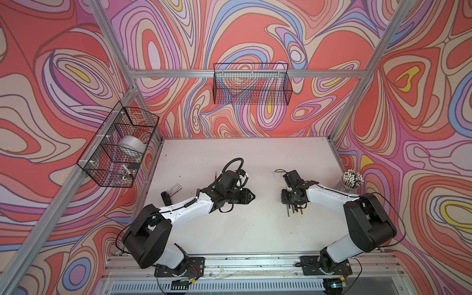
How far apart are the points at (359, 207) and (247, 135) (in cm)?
87.4
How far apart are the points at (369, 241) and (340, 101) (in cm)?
86.2
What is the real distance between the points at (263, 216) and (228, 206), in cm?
18.1
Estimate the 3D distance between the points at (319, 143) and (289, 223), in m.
0.609
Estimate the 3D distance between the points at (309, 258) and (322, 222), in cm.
19.0
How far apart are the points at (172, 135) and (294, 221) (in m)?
0.939
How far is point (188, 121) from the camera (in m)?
1.165
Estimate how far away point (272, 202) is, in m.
0.940
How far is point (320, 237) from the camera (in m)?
0.831
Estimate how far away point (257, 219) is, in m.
0.882
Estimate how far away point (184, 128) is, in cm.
120.6
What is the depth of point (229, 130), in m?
1.225
